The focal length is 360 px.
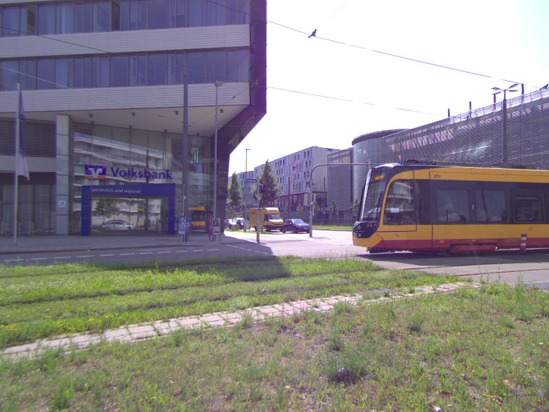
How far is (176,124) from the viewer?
29.2 m

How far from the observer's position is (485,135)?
6817 cm

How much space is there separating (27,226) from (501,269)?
90.4ft

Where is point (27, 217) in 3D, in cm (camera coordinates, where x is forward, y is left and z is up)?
(2904, 1913, -87)

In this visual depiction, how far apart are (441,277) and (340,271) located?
7.55ft

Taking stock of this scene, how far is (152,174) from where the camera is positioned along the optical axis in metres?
30.4

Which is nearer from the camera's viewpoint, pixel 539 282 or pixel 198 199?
pixel 539 282

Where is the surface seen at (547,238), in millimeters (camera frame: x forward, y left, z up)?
(13696, -11015, -1276)

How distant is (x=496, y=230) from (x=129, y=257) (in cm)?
1369

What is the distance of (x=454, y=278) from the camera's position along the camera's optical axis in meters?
7.52

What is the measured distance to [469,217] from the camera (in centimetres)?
1303

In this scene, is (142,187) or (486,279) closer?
(486,279)

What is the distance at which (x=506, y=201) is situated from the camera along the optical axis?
43.9 feet

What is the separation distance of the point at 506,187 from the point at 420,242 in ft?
13.9

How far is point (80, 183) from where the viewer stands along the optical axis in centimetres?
2619

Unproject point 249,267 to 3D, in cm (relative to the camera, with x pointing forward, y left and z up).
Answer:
(875, 61, -145)

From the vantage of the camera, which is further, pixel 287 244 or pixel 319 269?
pixel 287 244

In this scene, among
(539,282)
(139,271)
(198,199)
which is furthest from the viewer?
(198,199)

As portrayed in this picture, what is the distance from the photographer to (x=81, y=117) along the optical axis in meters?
27.8

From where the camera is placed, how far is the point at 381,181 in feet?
45.6

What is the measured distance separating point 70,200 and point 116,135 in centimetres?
596

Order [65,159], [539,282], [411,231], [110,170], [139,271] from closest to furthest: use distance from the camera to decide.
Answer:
[539,282] < [139,271] < [411,231] < [65,159] < [110,170]

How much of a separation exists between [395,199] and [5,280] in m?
13.2
